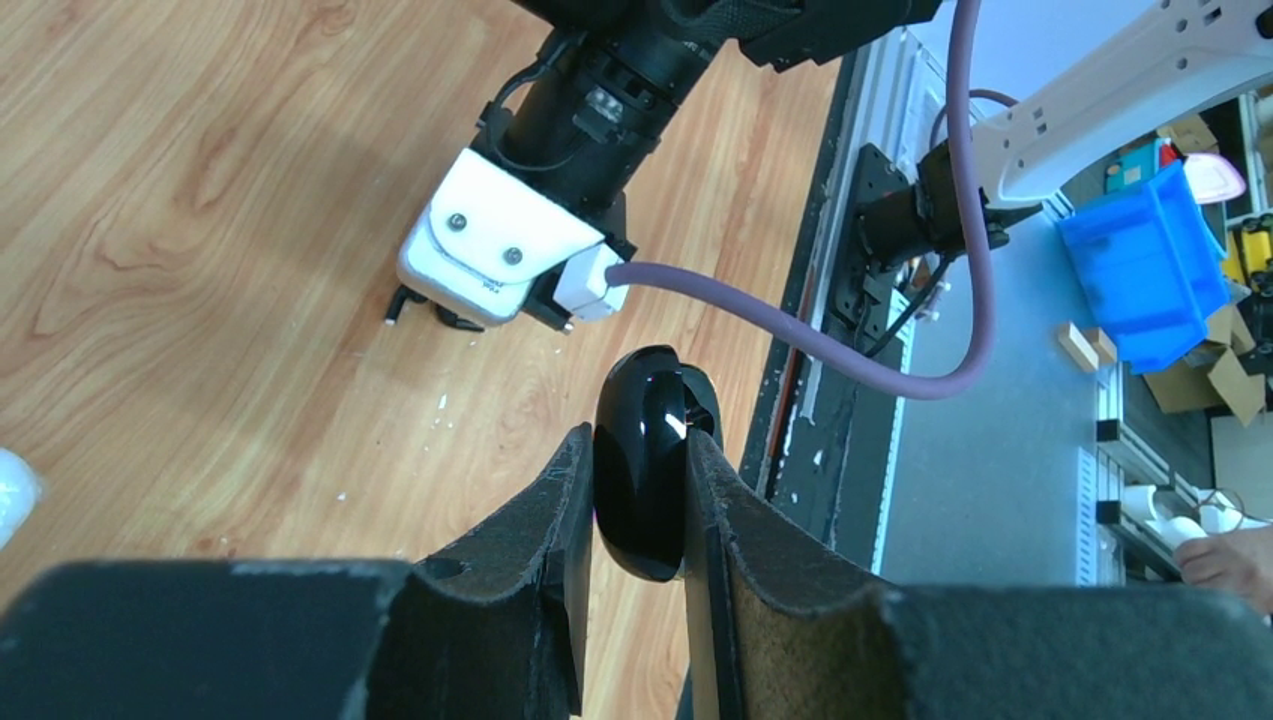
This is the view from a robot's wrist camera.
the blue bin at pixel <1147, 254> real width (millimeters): 178
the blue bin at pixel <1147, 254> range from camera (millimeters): 800
